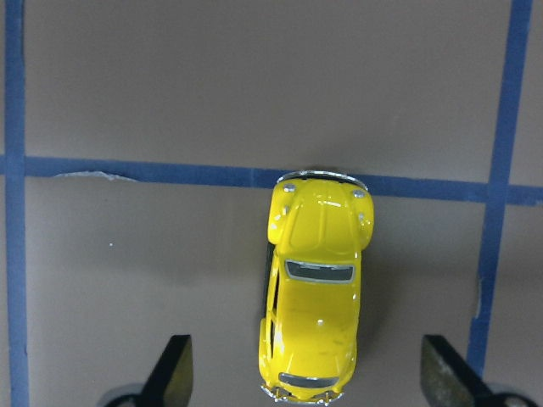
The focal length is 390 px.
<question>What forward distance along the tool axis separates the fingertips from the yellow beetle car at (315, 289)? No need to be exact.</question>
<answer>approximately 1cm</answer>
